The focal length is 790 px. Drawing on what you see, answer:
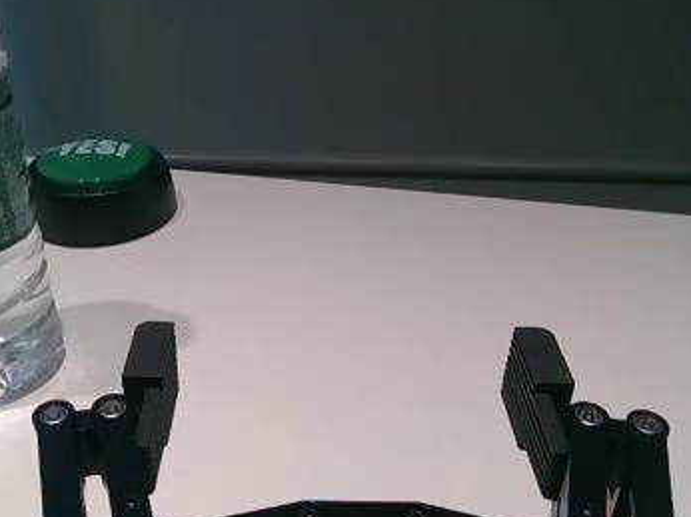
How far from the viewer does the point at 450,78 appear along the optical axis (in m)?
0.980

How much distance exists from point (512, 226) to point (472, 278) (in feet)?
0.212

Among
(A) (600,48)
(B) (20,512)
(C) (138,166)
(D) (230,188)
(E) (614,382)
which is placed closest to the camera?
(B) (20,512)

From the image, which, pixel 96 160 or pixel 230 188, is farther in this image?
pixel 230 188

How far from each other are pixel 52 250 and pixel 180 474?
0.598ft

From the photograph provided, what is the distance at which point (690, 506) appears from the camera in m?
0.280

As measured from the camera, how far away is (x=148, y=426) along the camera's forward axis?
14.5cm

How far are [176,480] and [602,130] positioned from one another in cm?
85.1

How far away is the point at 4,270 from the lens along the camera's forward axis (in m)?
0.281

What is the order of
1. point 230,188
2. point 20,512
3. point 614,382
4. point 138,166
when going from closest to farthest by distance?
point 20,512 < point 614,382 < point 138,166 < point 230,188

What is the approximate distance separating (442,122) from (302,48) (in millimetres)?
200

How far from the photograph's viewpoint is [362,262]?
16.21 inches

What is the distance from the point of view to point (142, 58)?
984mm

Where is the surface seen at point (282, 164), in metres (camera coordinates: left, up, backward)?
(0.066, 0.098, -0.821)

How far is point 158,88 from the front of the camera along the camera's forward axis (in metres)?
1.004

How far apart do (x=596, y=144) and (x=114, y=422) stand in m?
0.953

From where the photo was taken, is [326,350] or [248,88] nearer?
[326,350]

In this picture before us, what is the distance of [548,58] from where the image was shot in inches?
37.87

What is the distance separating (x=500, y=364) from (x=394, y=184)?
1.650 ft

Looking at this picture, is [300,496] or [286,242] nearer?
[300,496]

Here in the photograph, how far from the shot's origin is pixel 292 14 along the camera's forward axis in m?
0.947

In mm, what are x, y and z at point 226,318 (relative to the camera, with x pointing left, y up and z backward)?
(56, -28, -364)

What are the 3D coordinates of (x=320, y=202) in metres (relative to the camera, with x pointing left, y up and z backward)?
(0.015, 0.033, -0.469)
